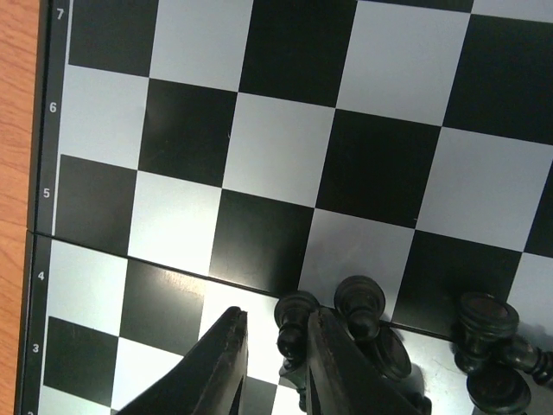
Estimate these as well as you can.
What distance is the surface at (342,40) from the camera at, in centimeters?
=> 10.1 cm
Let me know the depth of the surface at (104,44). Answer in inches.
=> 4.5 in
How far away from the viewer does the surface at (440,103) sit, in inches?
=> 3.9 in
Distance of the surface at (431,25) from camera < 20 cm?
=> yes
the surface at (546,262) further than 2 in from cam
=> yes
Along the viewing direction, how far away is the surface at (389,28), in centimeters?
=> 9.8 cm
